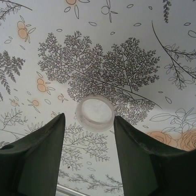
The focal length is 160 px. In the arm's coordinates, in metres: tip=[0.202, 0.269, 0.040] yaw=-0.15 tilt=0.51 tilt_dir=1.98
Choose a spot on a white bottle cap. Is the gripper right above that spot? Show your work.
White bottle cap: at (94, 113)
Where the gripper would land: (96, 104)
Error right in the picture ≈ -0.002 m
Error up in the picture ≈ -0.010 m
Picture right, in the arm's axes = (cos(yaw), sin(yaw)) = (cos(-0.15), sin(-0.15)) = (0.989, -0.149)
Picture up, in the arm's axes = (-sin(yaw), cos(yaw)) = (0.149, 0.989)
Move = error right × picture right + error up × picture up = -0.002 × (0.989, -0.149) + (-0.010) × (0.149, 0.989) = (-0.003, -0.010) m
New position = tip + move = (0.202, 0.269) + (-0.003, -0.010) = (0.199, 0.259) m
Distance to move = √((-0.003)² + (-0.010)²) = 0.010 m
Lined up (within 0.02 m)? 0.010 < 0.02, so yes
